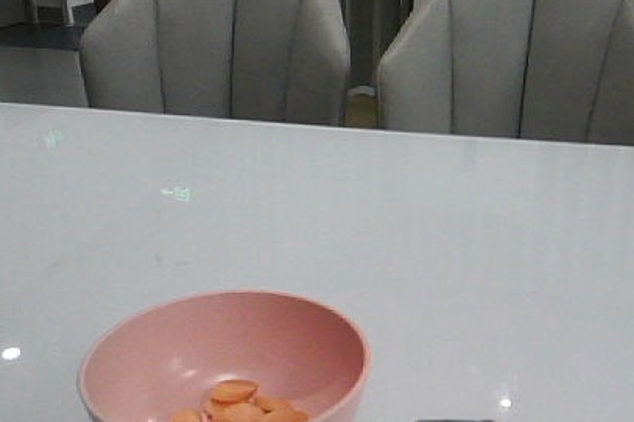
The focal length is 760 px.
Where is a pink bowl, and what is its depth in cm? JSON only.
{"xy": [154, 365], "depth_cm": 40.0}
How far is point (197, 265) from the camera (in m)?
0.579
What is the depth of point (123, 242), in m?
0.613
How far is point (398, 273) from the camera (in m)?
0.574
